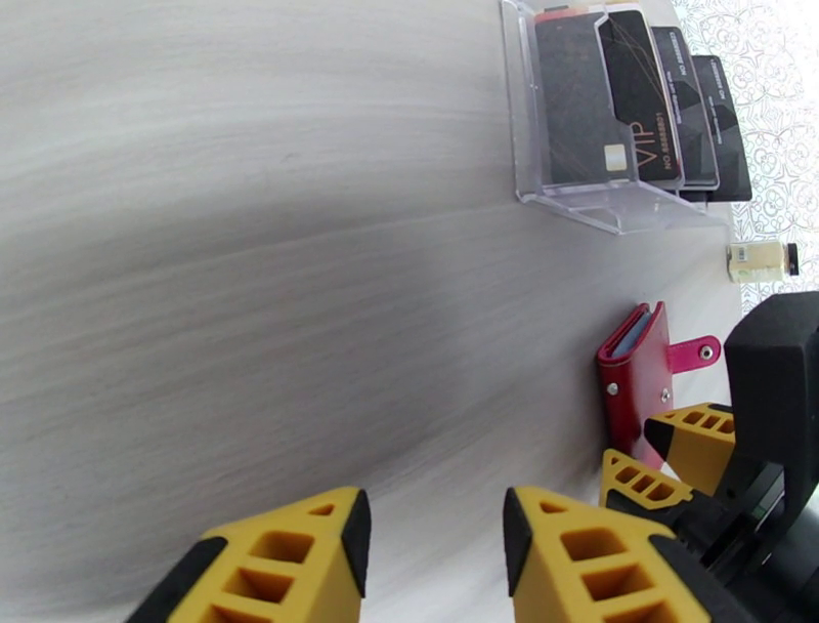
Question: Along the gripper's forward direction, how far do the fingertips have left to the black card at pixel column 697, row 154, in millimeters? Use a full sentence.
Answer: The forward offset of the black card at pixel column 697, row 154 from the gripper's fingertips along the tool axis is 110 mm.

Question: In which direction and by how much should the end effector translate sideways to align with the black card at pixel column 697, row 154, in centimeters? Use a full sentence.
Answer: Compared with the fingertips, the black card at pixel column 697, row 154 sits off to the side by 12.3 cm right.

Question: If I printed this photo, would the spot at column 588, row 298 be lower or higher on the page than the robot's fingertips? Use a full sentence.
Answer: In the photo, the spot at column 588, row 298 appears higher than the robot's fingertips.

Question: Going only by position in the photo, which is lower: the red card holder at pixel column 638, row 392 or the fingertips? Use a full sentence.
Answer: In the photo, the fingertips appear lower than the red card holder at pixel column 638, row 392.

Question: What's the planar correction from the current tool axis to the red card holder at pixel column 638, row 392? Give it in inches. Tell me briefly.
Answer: It's 4.2 in right and 1.7 in down.

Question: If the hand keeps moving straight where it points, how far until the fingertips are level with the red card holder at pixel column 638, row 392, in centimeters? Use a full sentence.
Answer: Projected onto the approach axis, the distance from the fingertips to the red card holder at pixel column 638, row 392 comes to 9.5 cm.

